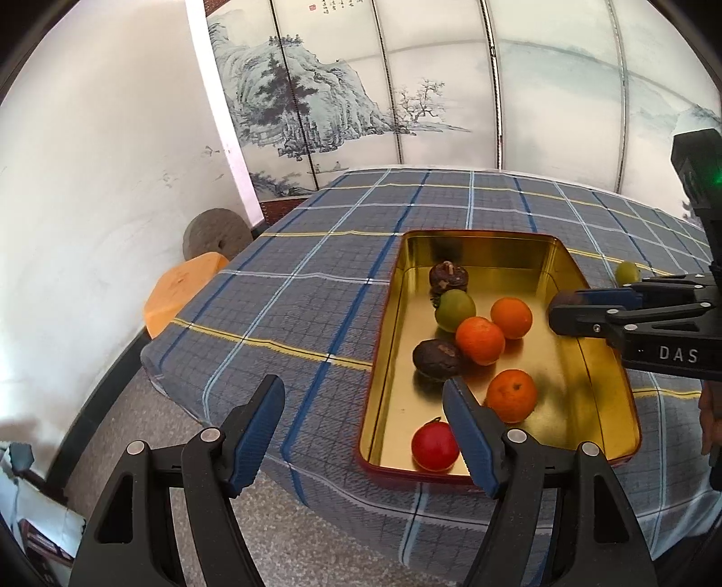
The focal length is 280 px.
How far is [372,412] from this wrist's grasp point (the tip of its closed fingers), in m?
0.04

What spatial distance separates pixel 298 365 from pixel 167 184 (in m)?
1.52

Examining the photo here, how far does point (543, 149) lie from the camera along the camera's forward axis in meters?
0.70

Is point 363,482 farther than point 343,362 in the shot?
No

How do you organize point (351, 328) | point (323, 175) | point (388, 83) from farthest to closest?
1. point (323, 175)
2. point (388, 83)
3. point (351, 328)

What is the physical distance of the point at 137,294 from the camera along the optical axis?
110.9 centimetres

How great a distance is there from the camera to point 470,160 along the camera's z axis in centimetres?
91.1

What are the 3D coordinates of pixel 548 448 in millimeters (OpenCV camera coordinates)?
(60, 46, 66)

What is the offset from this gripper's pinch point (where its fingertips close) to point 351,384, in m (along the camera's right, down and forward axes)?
(-0.008, 0.028, 0.087)

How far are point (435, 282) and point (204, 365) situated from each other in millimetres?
255

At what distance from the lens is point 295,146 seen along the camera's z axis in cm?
128.9

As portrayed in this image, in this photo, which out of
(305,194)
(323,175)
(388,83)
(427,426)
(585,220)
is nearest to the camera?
(427,426)

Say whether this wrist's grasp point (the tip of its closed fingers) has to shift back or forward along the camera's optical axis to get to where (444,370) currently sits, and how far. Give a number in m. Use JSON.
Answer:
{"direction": "forward", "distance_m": 0.053}

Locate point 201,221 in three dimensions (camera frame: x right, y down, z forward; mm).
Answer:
(-902, -473, 1324)

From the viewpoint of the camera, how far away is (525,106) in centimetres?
63.0

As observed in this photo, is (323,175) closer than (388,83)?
No

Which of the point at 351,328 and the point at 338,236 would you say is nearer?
the point at 351,328

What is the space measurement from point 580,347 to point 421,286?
0.18 meters

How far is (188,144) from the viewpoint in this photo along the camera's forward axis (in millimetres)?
1163

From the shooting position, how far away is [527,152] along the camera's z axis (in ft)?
2.44

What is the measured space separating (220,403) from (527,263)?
0.35 m

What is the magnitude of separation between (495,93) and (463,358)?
95.7 cm

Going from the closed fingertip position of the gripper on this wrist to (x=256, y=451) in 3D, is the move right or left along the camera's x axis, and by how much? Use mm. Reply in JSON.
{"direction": "left", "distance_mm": 34}

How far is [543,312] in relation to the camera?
0.762ft

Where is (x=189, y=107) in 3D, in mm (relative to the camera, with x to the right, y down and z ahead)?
(-994, -1145, 1059)

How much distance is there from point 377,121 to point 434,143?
0.970ft

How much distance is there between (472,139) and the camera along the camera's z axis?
2.774ft
